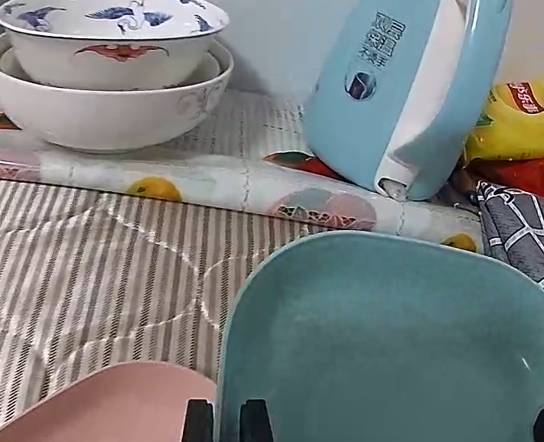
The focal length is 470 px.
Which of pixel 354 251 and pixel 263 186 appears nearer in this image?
pixel 354 251

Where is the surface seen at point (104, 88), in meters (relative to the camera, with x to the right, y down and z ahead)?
(-0.107, -0.090, 0.287)

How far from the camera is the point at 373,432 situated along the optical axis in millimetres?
144

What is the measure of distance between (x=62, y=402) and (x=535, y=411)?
0.663 ft

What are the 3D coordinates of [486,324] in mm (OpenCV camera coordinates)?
(88, 39, 173)

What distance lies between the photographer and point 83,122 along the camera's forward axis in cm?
28.3

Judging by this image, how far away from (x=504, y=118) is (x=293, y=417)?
411mm

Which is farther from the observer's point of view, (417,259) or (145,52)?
(145,52)

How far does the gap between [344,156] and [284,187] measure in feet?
0.26

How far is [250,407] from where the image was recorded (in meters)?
0.11

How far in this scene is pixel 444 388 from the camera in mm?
163

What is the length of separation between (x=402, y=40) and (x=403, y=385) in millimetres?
262

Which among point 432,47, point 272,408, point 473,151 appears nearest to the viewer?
point 272,408

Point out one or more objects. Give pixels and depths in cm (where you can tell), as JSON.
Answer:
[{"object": "teal plate", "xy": [408, 398], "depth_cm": 15.7}, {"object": "larger white bowl", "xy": [109, 108], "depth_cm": 27.7}, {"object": "patterned bowl", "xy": [113, 35]}]

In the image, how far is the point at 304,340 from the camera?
0.508ft

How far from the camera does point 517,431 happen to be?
0.504 ft

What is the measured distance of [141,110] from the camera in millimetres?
287

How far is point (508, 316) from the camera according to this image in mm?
169
